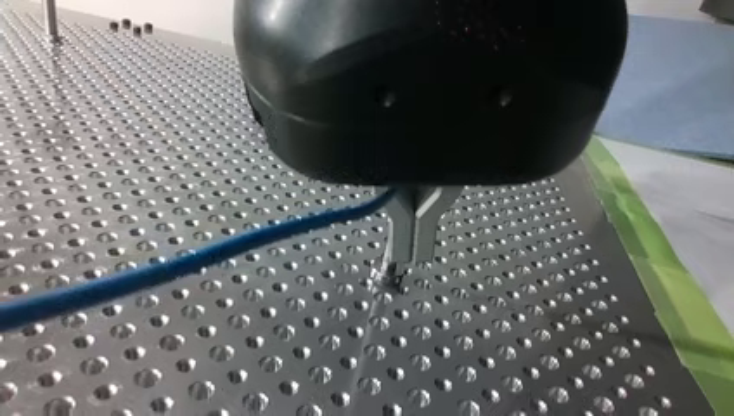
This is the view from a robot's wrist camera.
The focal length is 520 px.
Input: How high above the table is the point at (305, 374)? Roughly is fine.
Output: It's 0 in up.
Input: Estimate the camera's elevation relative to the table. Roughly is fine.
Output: It's 6 in up.
